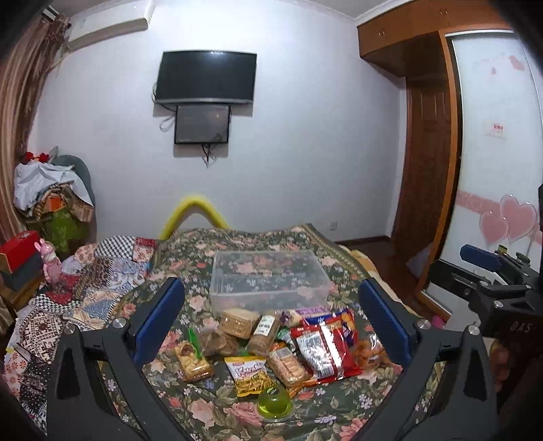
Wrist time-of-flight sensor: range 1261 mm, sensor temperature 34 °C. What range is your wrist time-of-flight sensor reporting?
My wrist time-of-flight sensor is reporting a range of 1261 mm.
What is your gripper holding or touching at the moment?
My gripper isn't holding anything; its jaws are open.
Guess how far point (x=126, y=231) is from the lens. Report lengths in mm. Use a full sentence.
In camera coordinates, point (x=126, y=231) has a depth of 1371mm.
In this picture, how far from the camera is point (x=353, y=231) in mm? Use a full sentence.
The depth of point (x=353, y=231) is 2111mm.
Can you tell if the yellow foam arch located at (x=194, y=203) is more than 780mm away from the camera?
Yes.
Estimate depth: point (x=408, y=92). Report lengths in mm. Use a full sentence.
Point (x=408, y=92) is at a depth of 1654mm.
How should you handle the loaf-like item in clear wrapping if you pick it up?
I should grip it gently and evenly so that I don't crush it or tear the wrapping.
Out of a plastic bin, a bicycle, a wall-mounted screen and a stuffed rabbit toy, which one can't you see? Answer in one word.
Bicycle
